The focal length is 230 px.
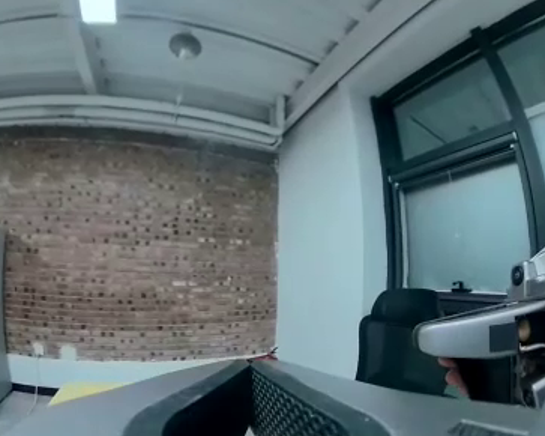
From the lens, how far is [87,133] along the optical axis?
67.41 inches

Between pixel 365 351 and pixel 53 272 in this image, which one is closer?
pixel 365 351

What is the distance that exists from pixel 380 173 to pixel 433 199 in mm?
406

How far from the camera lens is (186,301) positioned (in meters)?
1.855

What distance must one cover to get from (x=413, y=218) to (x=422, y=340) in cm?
157.1

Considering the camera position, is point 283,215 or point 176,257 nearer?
point 176,257

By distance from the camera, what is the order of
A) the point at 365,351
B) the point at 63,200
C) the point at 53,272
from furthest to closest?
the point at 63,200 → the point at 53,272 → the point at 365,351

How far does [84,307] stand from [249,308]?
5.018 feet

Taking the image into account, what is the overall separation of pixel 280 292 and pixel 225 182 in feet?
4.086

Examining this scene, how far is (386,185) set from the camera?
1562mm

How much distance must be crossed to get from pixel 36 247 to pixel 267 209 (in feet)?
7.345

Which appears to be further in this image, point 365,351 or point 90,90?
point 90,90

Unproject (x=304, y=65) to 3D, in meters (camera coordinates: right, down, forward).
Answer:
(0.285, -1.306, 1.798)

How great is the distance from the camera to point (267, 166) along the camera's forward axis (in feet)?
8.302

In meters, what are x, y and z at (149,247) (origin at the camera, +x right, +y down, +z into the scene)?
(-1.077, 0.239, 1.801)

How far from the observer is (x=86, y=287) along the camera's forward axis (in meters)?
1.477

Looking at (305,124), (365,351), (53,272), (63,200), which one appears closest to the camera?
(365,351)

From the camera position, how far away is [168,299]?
1.786m

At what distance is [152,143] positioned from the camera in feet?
6.524

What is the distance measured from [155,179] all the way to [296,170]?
133.9 cm

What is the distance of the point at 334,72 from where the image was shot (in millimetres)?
1633

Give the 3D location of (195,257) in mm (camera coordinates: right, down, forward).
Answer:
(-701, 359, 1977)

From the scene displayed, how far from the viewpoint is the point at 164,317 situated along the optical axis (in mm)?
1732
